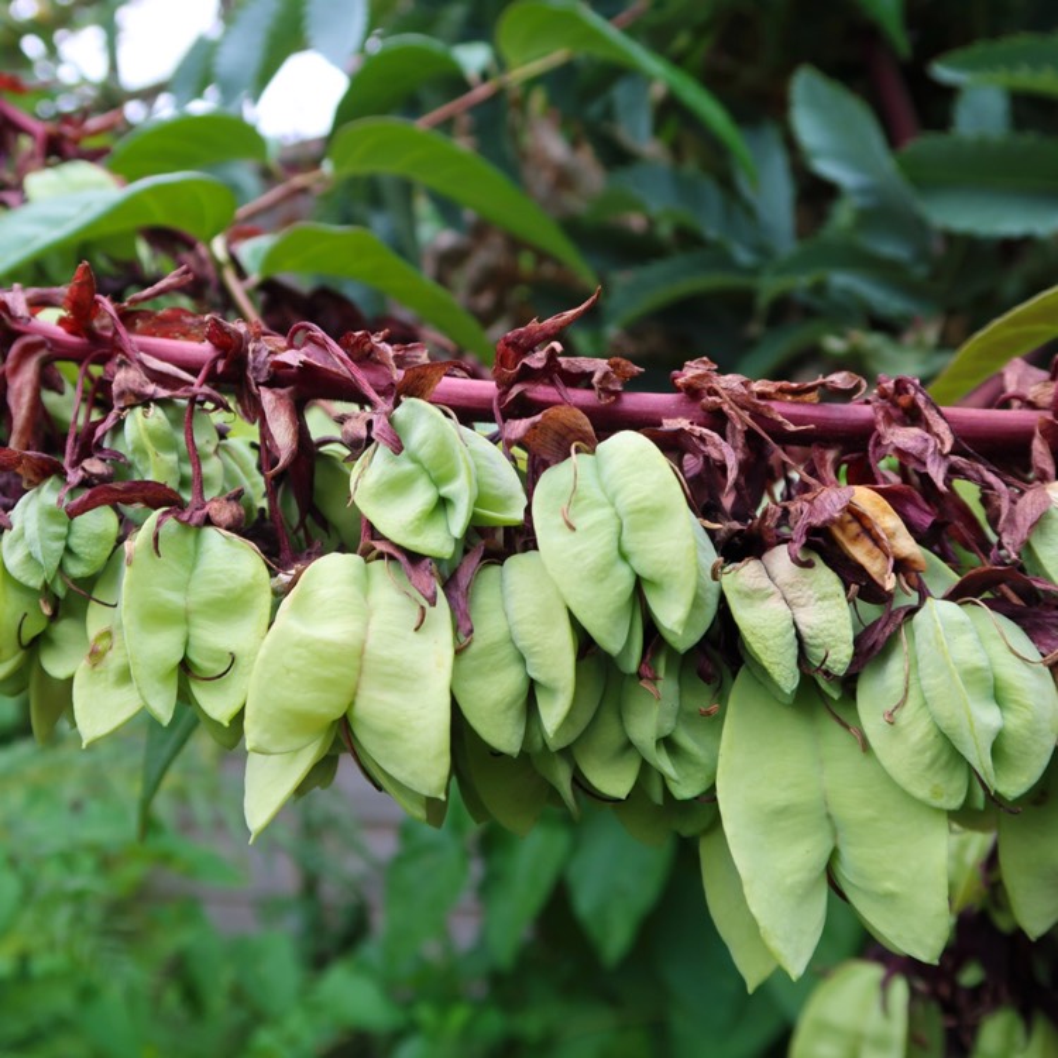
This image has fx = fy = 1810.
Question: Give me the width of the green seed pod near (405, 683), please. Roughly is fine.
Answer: 13 mm

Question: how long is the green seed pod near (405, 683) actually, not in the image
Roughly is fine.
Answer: 32 mm

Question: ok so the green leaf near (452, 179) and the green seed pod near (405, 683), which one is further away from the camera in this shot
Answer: the green leaf

